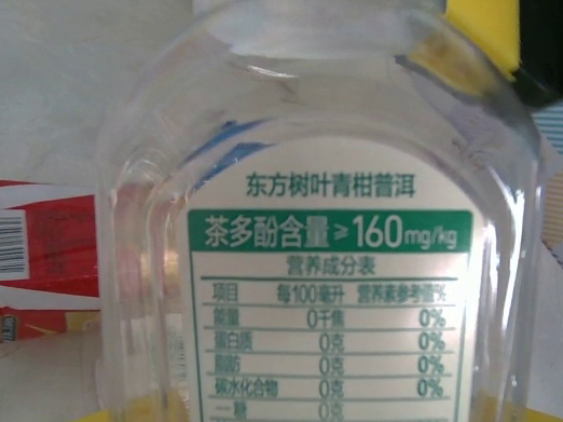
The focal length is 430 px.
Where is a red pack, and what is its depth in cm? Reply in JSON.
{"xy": [23, 255], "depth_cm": 17.6}
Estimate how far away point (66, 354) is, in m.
0.223
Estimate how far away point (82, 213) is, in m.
0.198
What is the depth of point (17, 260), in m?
0.174
